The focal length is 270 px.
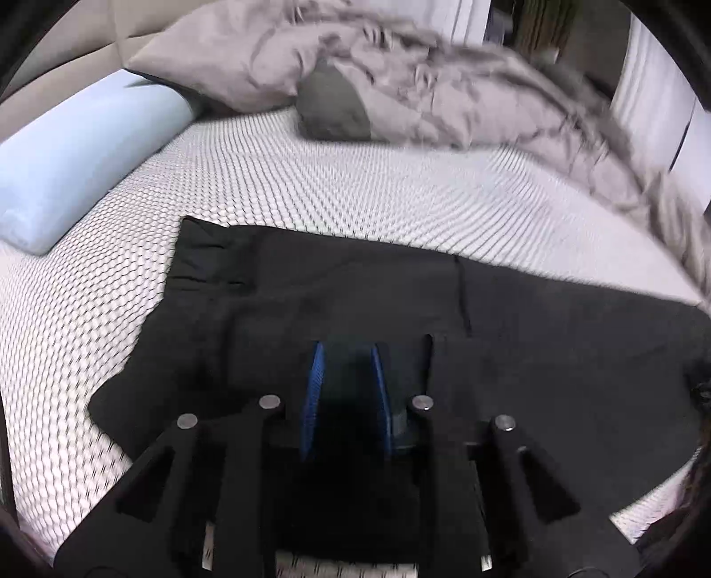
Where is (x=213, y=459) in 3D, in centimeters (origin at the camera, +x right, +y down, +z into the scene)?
(-4.0, 5.3, 6.1)

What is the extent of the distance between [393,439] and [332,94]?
0.472m

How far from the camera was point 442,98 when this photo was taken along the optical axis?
1.529 feet

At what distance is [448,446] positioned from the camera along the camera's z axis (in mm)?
61

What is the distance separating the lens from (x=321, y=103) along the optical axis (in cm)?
37.8

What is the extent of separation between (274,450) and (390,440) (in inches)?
1.31

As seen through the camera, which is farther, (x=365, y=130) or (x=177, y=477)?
(x=365, y=130)

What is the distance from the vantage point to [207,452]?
6.2 cm

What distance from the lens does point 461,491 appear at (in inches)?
1.74

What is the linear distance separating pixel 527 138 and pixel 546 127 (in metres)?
0.091

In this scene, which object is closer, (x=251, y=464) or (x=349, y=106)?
(x=251, y=464)

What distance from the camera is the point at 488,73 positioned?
0.499 meters

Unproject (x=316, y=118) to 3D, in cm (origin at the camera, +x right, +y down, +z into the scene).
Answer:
(-5.0, -25.8, 37.8)

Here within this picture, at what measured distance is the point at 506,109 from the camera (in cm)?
48.1

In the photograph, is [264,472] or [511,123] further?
[511,123]

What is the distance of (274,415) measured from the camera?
74mm

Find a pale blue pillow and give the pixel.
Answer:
[85,156]

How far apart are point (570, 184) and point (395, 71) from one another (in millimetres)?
488
